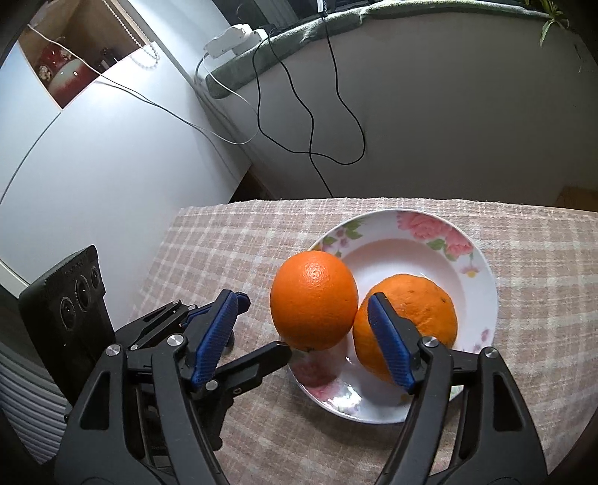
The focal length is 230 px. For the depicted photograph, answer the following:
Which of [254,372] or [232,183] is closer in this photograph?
[254,372]

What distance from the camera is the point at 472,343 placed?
11.5 centimetres

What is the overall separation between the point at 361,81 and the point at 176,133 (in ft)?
1.47

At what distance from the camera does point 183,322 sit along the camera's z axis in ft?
0.51

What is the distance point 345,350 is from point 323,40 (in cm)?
47.6

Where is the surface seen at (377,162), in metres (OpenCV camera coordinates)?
(0.196, -0.186, 0.543)

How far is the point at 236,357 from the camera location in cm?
22.5

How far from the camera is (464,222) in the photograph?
0.624 feet

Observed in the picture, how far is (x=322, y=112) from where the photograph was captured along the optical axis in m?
0.46

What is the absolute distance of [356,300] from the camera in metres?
0.15

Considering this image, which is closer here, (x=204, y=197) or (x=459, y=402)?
(x=459, y=402)

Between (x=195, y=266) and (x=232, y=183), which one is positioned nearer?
(x=195, y=266)

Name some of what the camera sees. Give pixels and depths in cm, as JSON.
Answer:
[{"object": "floral plate", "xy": [481, 276], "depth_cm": 13.2}]

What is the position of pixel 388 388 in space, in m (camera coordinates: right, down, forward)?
(0.065, 0.114, 0.133)

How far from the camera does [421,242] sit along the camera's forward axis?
18.3cm

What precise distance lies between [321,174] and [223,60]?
0.43 metres

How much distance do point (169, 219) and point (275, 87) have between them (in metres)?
0.39

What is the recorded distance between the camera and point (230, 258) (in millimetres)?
314
